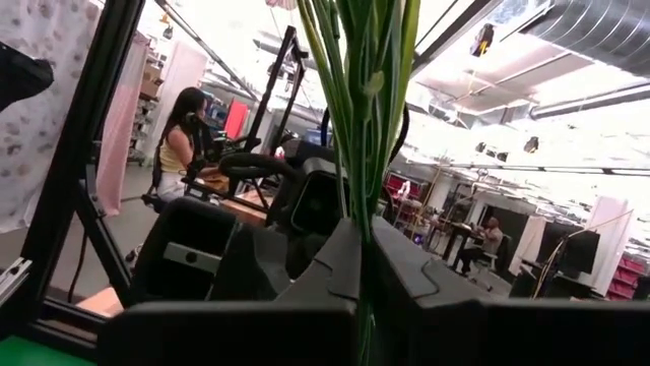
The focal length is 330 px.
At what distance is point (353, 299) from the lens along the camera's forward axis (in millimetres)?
62

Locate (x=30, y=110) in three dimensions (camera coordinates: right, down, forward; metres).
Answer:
(-1.962, -0.480, 2.199)

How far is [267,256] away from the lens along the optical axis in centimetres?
17.5

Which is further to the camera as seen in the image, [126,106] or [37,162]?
[126,106]

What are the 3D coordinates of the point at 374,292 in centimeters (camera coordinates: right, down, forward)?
(1.4, 3.0, 8.9)

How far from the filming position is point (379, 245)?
0.273 feet

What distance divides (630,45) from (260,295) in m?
3.063

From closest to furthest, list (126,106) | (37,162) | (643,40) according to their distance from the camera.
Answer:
(643,40)
(37,162)
(126,106)

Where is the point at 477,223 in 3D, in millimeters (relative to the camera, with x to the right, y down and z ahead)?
(2331, 621, 4893)

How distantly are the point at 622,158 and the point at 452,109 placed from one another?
2.158 meters

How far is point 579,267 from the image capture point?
10.982 feet

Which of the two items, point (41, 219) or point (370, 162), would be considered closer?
point (370, 162)

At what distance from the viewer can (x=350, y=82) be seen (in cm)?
8.8

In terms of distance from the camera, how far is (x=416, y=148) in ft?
16.846

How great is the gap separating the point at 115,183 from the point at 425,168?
4117 millimetres

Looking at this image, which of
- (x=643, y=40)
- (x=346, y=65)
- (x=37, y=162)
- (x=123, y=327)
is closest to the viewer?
(x=123, y=327)

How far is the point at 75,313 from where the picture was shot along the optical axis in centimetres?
53.4

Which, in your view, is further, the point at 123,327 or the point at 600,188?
the point at 600,188

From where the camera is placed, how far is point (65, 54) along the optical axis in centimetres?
226.8

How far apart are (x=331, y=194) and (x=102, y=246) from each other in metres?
0.423

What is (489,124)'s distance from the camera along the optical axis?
4948mm

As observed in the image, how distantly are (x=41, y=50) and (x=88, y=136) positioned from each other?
2.293 meters

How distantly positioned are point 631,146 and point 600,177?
61.0cm
